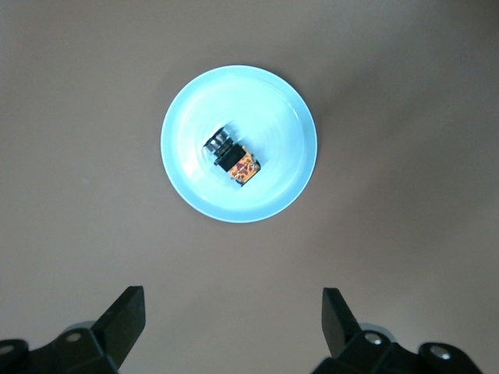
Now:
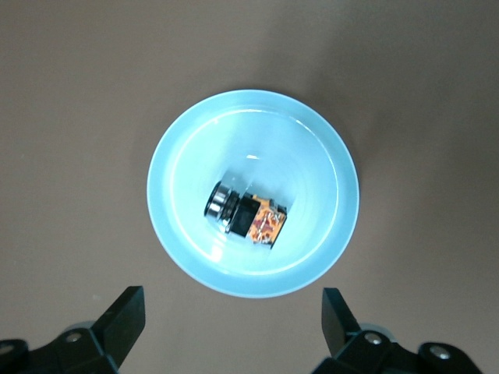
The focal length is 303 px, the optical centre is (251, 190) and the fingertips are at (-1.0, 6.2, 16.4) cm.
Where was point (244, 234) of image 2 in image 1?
[227, 169]
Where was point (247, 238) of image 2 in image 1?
[228, 174]
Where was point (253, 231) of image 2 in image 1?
[233, 170]
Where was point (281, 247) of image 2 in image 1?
[249, 189]
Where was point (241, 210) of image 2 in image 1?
[231, 152]
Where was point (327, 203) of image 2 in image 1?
[290, 169]
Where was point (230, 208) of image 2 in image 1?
[224, 148]
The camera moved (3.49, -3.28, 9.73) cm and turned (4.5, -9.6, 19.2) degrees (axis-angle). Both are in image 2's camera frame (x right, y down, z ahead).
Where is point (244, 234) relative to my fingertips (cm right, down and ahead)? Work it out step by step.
Match in image 1: (227, 169)
Lens distortion: small
Corrected for the turn = (227, 169) rotated by (-4.5, 9.6, -19.2) degrees = (275, 193)
Disparity in y = 193 - 234 = -41 px
Pixels from centre = 193 - 190 = 3 px
Depth = (focal length * move down - pixels from centre * move ahead) / disparity = (303 * (-3.28) - 3 * 9.73) / (-41) = (-993.84 - 29.19) / (-41) = -1023.03 / (-41) = 25.0 cm
Right of the camera = (x - centre x) * depth / focal length = (244 - 251) * 25.0 / 303 = -0.6 cm
Down from the camera = (y - centre y) * depth / focal length = (234 - 190) * 25.0 / 303 = 3.6 cm
From the fingertips = (right, down, depth) - fingertips = (-0.6, 3.6, 25.0) - (-1.0, 6.2, 16.4) = (0.4, -2.6, 8.6) cm
Between the fingers? no
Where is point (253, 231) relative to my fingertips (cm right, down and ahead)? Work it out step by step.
Match in image 1: (233, 170)
Lens distortion: small
Corrected for the turn = (233, 170) rotated by (-4.5, 9.6, -19.2) degrees = (281, 192)
Disparity in y = 192 - 231 = -39 px
Pixels from centre = 192 - 190 = 2 px
Depth = (focal length * move down - pixels from centre * move ahead) / disparity = (303 * (-3.28) - 2 * 9.73) / (-39) = (-993.84 - 19.46) / (-39) = -1013.3 / (-39) = 26.0 cm
Right of the camera = (x - centre x) * depth / focal length = (253 - 251) * 26.0 / 303 = 0.2 cm
Down from the camera = (y - centre y) * depth / focal length = (231 - 190) * 26.0 / 303 = 3.5 cm
From the fingertips = (right, down, depth) - fingertips = (0.2, 3.5, 26.0) - (-1.0, 6.2, 16.4) = (1.2, -2.7, 9.6) cm
Between the fingers? no
